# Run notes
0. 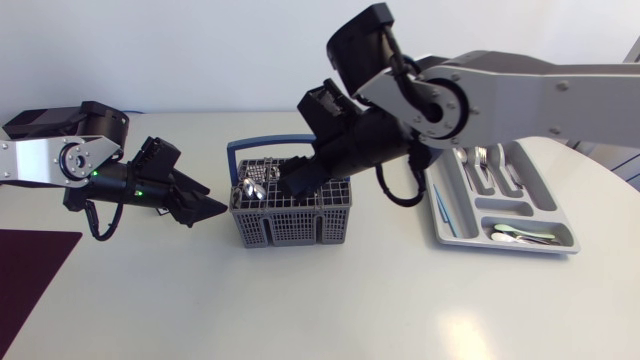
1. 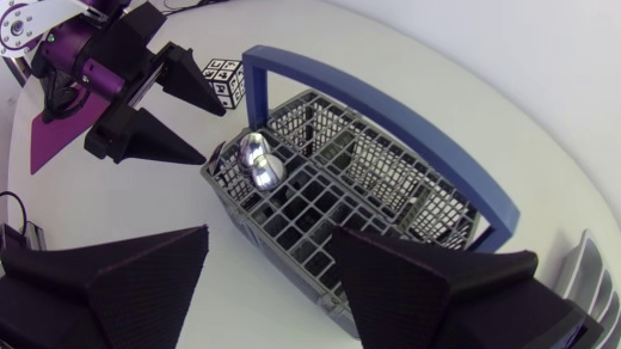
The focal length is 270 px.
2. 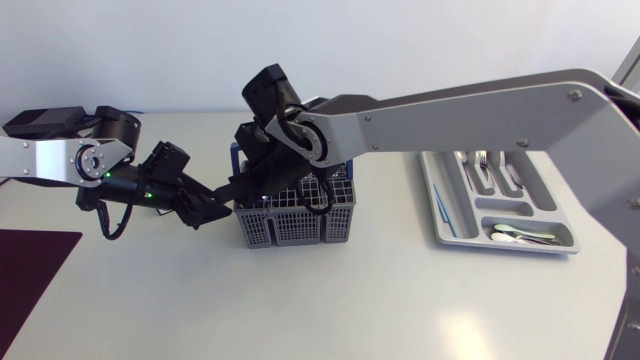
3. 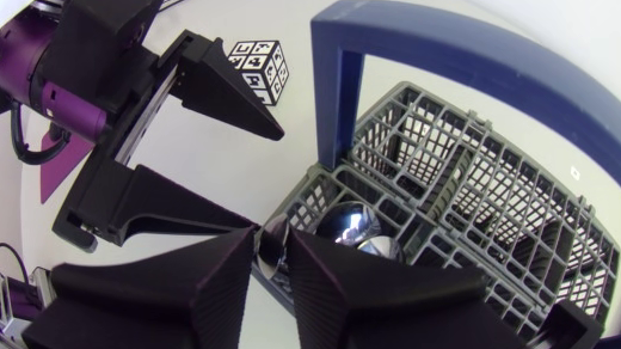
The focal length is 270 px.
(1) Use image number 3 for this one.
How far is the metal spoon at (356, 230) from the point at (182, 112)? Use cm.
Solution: 33.4
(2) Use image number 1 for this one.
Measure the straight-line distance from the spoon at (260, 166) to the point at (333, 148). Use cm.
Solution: 7.0
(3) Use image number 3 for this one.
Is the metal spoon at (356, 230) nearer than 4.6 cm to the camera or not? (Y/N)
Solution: N.
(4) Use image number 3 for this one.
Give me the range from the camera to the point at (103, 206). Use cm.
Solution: 8.5
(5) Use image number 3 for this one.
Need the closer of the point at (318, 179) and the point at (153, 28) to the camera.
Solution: point at (318, 179)
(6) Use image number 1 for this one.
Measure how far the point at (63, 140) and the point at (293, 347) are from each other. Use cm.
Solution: 57.8
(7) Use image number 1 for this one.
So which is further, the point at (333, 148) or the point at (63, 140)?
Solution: point at (63, 140)
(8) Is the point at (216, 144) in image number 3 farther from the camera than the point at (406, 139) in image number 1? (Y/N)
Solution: Y.
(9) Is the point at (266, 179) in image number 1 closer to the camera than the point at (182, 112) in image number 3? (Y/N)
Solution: Y.
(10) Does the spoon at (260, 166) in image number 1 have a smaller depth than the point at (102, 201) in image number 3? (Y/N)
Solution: N.
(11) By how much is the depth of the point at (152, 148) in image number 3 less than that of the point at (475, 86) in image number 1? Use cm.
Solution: 15.9
